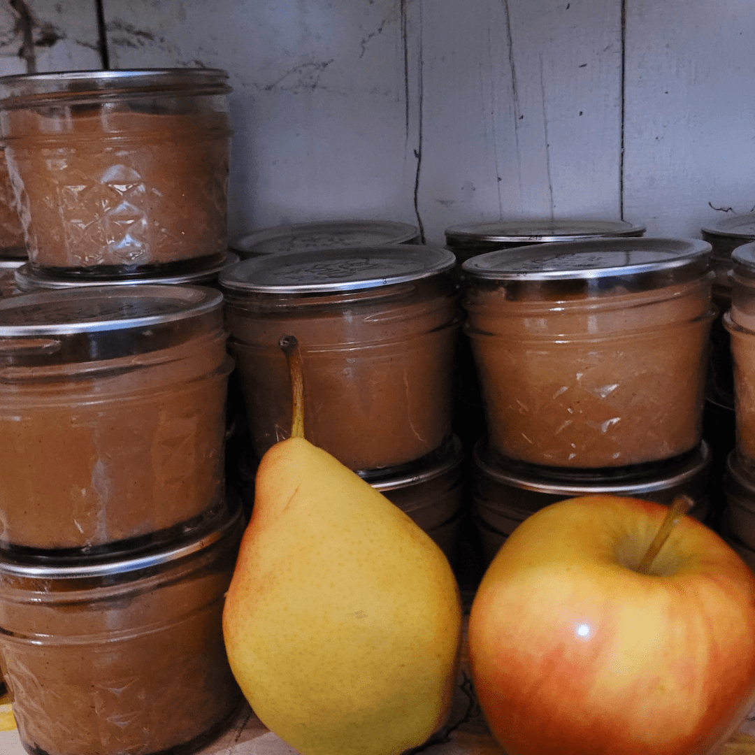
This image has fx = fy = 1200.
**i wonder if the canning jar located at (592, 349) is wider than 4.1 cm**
yep

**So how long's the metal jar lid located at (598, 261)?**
7.1 cm

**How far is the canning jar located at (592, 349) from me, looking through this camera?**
33.5 cm

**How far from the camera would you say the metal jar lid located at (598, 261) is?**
34.9 cm

